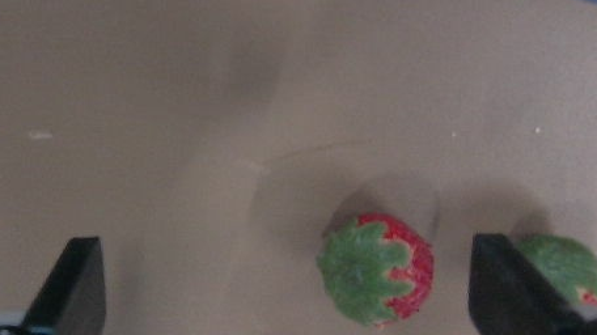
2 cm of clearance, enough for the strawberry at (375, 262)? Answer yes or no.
No.
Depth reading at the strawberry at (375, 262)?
~16.4 cm.
